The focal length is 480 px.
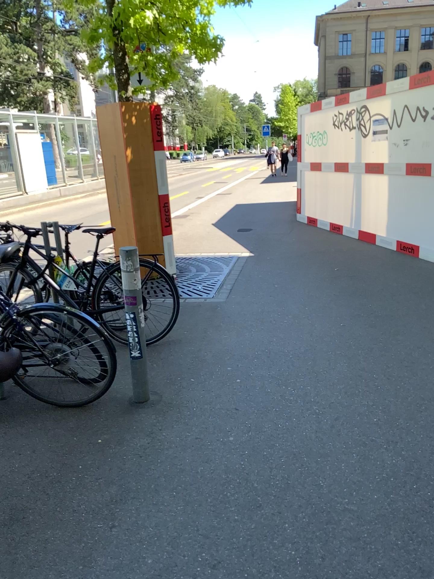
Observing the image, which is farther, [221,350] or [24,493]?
[221,350]

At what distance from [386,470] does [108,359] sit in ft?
5.26

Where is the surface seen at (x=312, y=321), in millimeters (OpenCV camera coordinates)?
(791, 281, 4055)

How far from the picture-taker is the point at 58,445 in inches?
100

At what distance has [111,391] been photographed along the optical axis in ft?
10.2

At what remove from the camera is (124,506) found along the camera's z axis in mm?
2064

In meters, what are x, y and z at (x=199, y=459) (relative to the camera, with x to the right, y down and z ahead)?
(-0.09, 0.83, 2.35)

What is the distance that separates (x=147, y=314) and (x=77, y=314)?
5.57ft

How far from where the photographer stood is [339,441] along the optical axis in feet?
7.88

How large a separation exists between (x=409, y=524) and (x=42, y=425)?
196 centimetres

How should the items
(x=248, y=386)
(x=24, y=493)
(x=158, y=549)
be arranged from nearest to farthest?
(x=158, y=549) < (x=24, y=493) < (x=248, y=386)

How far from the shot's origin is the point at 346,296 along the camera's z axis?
4.62 m

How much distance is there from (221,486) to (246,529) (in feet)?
0.90

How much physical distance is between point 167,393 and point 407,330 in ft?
6.40

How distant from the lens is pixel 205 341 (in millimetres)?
3797

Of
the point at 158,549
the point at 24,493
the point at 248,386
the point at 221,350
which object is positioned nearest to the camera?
the point at 158,549

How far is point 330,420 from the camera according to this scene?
102 inches

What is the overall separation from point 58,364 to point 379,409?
75.2 inches

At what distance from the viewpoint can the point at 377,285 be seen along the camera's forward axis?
492 centimetres

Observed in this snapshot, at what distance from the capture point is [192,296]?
16.4ft

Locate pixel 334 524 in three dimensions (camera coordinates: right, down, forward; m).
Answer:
(0.46, 0.93, 1.89)
